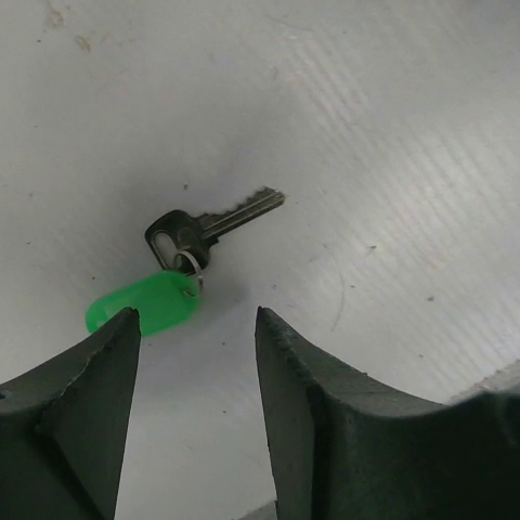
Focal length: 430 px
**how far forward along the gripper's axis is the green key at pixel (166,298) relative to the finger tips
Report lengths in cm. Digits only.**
1.2

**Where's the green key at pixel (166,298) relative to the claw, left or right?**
left

